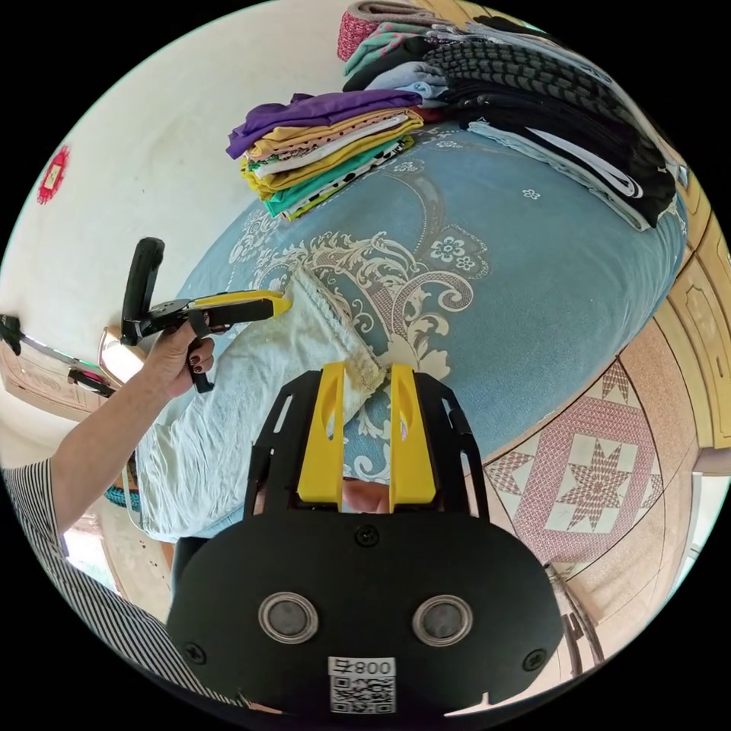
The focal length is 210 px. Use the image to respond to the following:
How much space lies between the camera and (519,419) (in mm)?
184

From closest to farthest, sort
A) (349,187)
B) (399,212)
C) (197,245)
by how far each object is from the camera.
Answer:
(399,212), (349,187), (197,245)

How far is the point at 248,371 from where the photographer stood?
1.100 ft

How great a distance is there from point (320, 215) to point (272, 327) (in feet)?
0.93

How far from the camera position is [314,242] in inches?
14.69

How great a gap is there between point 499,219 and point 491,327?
176 mm

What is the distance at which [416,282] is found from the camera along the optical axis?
0.26 m

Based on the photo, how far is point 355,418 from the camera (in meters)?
0.24

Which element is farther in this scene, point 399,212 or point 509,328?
point 399,212

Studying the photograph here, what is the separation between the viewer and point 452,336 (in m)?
0.22

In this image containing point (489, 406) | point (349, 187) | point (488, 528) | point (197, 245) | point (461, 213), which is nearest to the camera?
point (488, 528)

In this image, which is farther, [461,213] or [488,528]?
[461,213]

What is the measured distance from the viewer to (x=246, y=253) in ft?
1.70

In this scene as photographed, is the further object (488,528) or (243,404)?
(243,404)

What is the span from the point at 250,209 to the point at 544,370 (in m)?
1.05

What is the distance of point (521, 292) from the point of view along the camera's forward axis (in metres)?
0.19

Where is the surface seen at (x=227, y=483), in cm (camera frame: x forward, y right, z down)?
(30.4, -25.4, 20.3)

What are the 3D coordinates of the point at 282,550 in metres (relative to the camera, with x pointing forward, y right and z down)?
(0.039, -0.021, 0.045)

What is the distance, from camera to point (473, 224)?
236 mm

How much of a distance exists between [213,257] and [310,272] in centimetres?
70.2

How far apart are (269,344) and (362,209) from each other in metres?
0.30

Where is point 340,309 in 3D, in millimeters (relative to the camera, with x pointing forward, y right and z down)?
(282, -37, -84)

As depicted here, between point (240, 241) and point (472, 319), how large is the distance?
0.77m
